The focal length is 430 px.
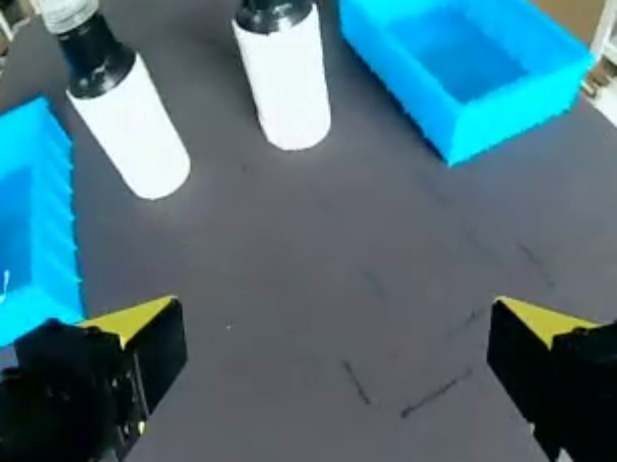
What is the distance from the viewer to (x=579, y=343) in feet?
0.222

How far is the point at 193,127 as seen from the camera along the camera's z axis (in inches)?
16.06

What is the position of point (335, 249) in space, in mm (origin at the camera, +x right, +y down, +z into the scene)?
(21, 14, 328)

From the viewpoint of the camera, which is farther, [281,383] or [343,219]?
[343,219]

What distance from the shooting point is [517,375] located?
8.1 cm

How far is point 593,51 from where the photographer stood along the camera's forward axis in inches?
51.01

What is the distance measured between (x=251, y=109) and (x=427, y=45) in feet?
0.685

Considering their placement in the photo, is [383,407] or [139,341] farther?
[383,407]

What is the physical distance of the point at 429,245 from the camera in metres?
0.318

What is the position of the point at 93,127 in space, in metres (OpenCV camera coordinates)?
(-0.166, -0.072, 0.287)

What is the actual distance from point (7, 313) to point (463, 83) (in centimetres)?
46.6

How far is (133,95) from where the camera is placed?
0.907ft

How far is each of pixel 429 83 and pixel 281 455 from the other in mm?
296

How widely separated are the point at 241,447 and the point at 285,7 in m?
0.305

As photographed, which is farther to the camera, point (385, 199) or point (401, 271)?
point (385, 199)

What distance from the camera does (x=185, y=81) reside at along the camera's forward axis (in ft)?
1.472

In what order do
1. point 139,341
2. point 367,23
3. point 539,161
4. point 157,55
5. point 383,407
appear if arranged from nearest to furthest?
1. point 139,341
2. point 383,407
3. point 539,161
4. point 367,23
5. point 157,55

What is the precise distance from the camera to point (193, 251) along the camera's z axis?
34.0cm

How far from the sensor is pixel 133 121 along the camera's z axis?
0.956ft

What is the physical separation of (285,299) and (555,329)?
0.245 metres

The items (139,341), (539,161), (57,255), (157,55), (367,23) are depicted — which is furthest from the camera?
(157,55)

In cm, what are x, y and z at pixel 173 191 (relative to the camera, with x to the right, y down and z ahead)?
(-12.2, -3.3, 36.8)

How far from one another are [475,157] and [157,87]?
354mm
